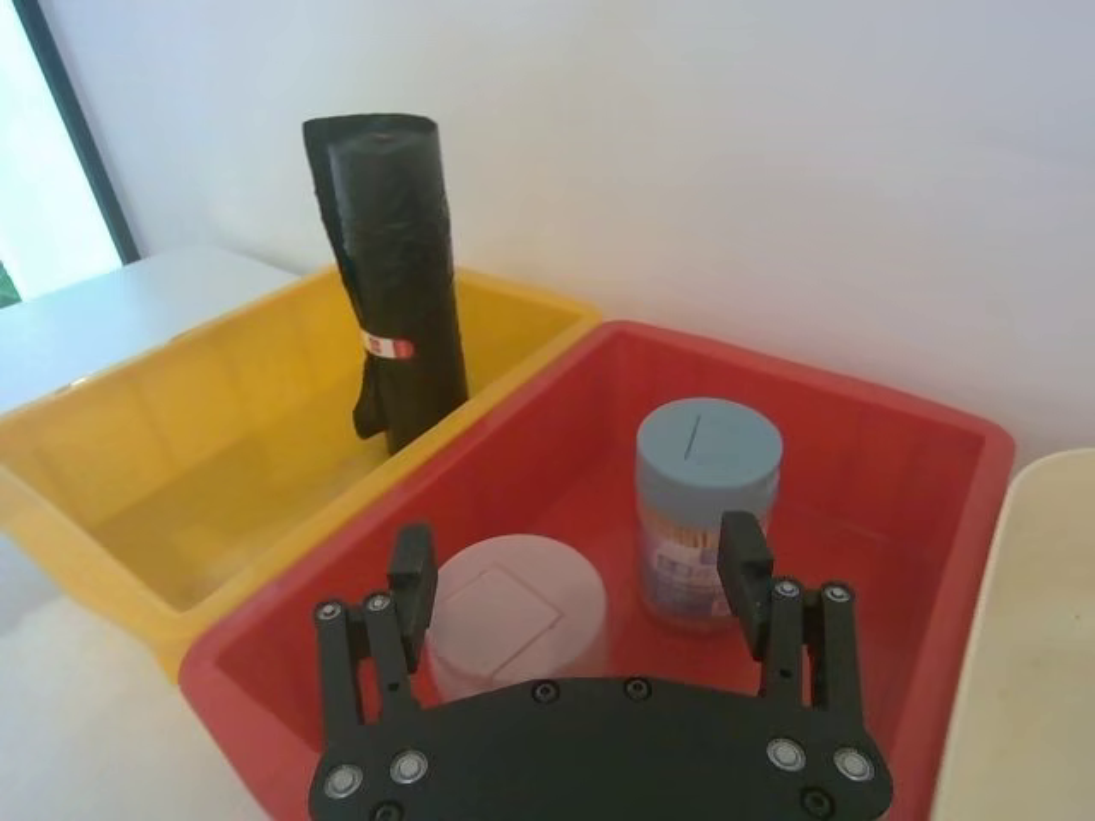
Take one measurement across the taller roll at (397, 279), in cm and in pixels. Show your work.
True size ≈ 4.8 cm
Edges: (344, 287), (453, 271)
Size in pixels = sqrt((453 - 344)^2 + (287 - 271)^2) = 110 px
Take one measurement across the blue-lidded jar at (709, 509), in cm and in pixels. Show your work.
True size ≈ 8.6 cm
Edges: (709, 399), (709, 628)
Size in pixels = 628 - 399 = 229 px
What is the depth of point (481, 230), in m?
0.418
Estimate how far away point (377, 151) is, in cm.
26.0
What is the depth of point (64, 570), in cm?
21.6
